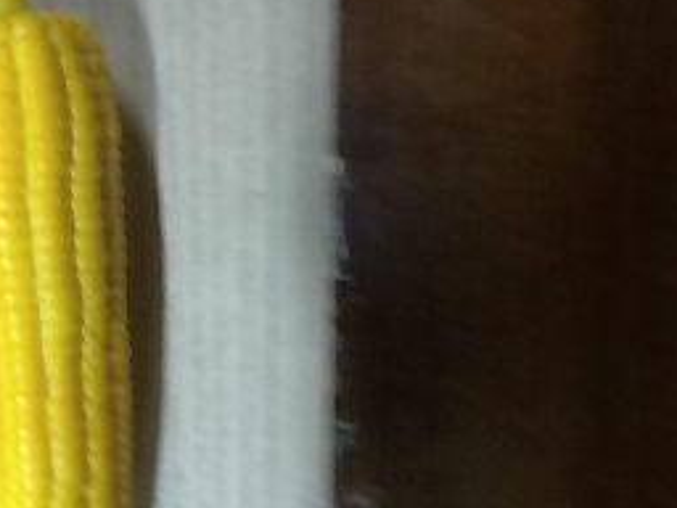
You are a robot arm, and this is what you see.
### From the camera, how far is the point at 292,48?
287 millimeters

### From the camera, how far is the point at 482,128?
208 millimeters

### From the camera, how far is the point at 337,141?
207 millimeters

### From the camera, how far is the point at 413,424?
215 millimeters

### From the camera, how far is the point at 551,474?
217 millimeters

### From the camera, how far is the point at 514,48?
206 millimeters

